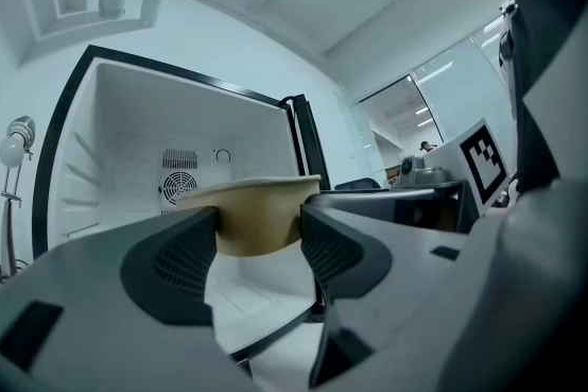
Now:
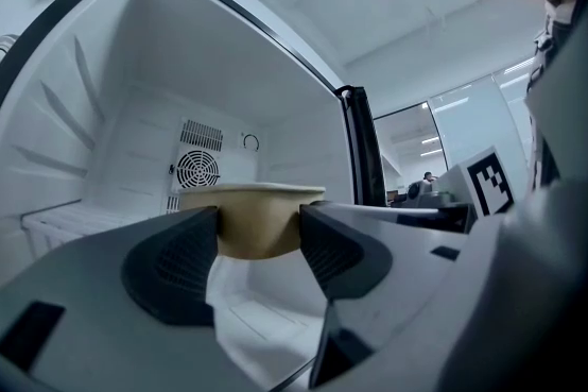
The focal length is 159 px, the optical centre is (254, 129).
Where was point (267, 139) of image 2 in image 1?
[237, 150]
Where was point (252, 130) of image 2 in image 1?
[222, 145]
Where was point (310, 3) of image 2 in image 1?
[277, 1]
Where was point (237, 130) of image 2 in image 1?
[208, 148]
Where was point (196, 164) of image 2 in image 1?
[178, 182]
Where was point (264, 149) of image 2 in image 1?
[236, 159]
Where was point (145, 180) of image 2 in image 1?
[141, 201]
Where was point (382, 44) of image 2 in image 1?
[356, 26]
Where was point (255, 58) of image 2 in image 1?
[197, 99]
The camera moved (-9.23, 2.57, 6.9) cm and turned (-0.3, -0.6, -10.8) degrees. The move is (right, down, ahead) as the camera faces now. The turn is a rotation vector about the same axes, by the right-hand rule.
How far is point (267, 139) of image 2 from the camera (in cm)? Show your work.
Same point in image 1: (237, 150)
Lens distortion: small
Corrected for the turn = (237, 150) rotated by (0.3, 0.6, 10.8) degrees = (235, 146)
Disparity in x = 235 − 267 = -32 px
Pixels from centre = 235 − 254 = -19 px
Depth = (focal length × move right − pixels from centre × move ahead) / disparity = (159 × (-9.23) − (-19) × 6.9) / (-32) = (-1467.57 − (-131.1)) / (-32) = -1336.47 / (-32) = 41.8 cm
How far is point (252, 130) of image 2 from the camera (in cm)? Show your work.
Same point in image 1: (222, 145)
Lens distortion: small
Corrected for the turn = (222, 145) rotated by (0.3, 0.6, 10.8) degrees = (221, 138)
Disparity in x = 221 − 252 = -31 px
Pixels from centre = 221 − 254 = -33 px
Depth = (focal length × move right − pixels from centre × move ahead) / disparity = (159 × (-9.23) − (-33) × 6.9) / (-31) = (-1467.57 − (-227.7)) / (-31) = -1239.87 / (-31) = 40.0 cm
